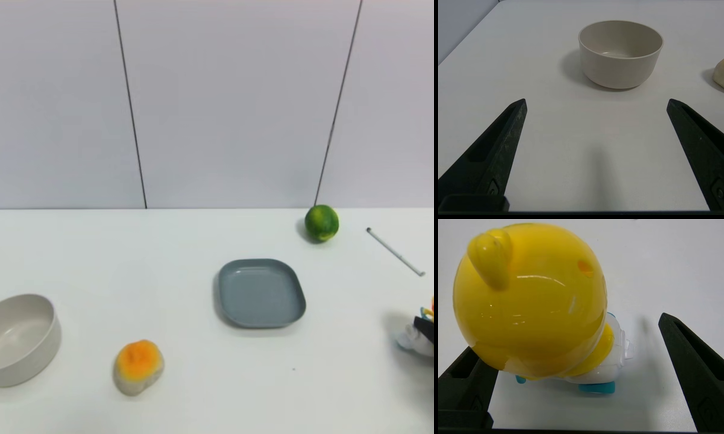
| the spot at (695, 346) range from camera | 9.3 cm |
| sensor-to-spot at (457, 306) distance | 5.8 cm |
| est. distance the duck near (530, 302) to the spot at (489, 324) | 1.4 cm |
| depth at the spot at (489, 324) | 5.6 cm |
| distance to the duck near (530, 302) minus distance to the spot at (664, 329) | -5.8 cm |
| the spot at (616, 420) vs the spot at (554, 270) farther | the spot at (616, 420) |
